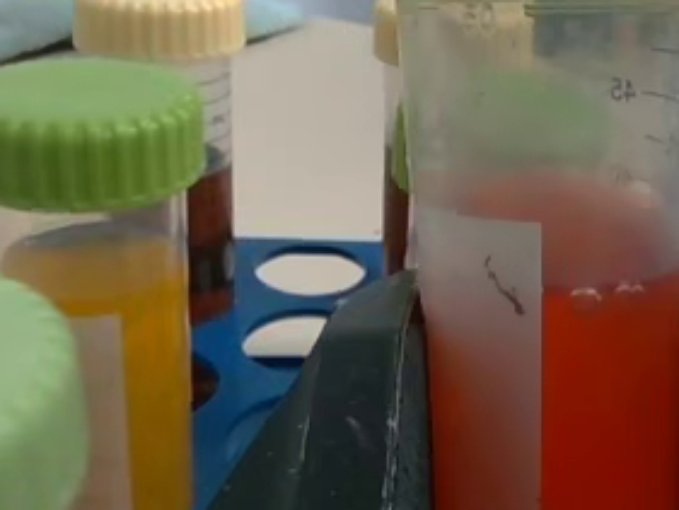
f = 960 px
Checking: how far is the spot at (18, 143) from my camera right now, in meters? Roughly 0.131 m
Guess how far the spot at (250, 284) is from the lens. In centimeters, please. Roughly 24.4 cm
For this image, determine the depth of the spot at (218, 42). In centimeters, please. Roughly 20.1 cm
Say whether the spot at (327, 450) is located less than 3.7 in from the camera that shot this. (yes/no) Yes
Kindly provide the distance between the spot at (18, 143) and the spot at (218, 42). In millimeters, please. Roughly 78 mm
